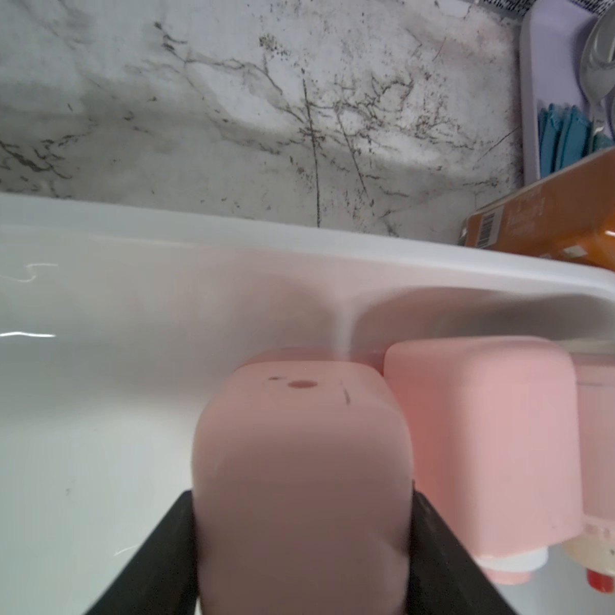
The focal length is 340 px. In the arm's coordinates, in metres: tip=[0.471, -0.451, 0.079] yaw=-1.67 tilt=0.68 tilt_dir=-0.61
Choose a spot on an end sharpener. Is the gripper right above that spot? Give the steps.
End sharpener: pixel (300, 452)
Going straight down, the gripper lands at: (295, 507)
Offset right in the picture ≈ -0.009 m
Offset up in the picture ≈ 0.021 m
Picture right, in the arm's axes = (cos(yaw), sin(yaw)) = (cos(-1.67), sin(-1.67)) = (-0.099, -0.995)
Picture up, in the arm's axes = (-sin(yaw), cos(yaw)) = (0.995, -0.099)
Move = offset right * picture right + offset up * picture up = -0.009 * (-0.099, -0.995) + 0.021 * (0.995, -0.099) = (0.022, 0.007) m
Target = tip + move = (0.471, -0.451) + (0.022, 0.007) = (0.493, -0.444) m
Distance to move = sqrt(0.022^2 + 0.007^2) = 0.023 m
Lined up (within 0.02 m)? 0.023 >= 0.02, so no
